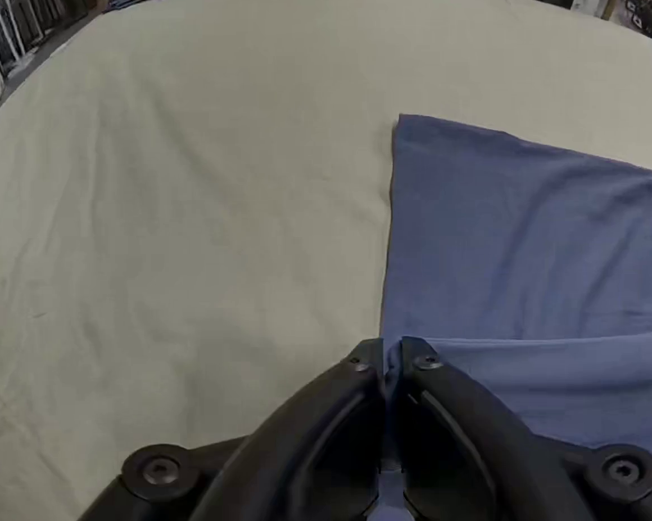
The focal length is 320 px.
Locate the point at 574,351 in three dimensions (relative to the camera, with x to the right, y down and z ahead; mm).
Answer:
(134, 58, 139)

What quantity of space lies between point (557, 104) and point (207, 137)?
1.336 feet

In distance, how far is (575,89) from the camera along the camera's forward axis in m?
0.303

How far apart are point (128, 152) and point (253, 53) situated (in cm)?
20.3

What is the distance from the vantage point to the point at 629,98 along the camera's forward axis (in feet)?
0.967

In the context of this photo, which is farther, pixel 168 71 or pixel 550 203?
pixel 168 71

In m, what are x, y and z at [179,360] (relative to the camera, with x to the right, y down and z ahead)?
(-0.099, 0.068, 0.198)

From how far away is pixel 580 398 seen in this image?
13.0 centimetres

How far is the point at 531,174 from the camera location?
0.764 feet

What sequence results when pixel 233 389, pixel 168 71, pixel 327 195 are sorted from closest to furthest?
pixel 233 389, pixel 327 195, pixel 168 71

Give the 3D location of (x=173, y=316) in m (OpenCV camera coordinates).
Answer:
(-0.106, 0.042, 0.210)

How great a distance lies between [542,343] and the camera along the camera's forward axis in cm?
15.4

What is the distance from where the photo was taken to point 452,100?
29.2cm

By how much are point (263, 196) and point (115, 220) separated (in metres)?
0.138

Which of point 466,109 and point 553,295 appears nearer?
point 553,295

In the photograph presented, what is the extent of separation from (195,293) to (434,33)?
463 millimetres

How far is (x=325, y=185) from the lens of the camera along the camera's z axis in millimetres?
249

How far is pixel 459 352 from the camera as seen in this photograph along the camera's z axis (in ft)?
0.495

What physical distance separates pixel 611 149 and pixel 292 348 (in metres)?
0.395

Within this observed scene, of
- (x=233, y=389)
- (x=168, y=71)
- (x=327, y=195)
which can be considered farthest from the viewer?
(x=168, y=71)

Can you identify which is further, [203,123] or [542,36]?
[542,36]

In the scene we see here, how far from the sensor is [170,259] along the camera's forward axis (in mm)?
228

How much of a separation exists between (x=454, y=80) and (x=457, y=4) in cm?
32.8
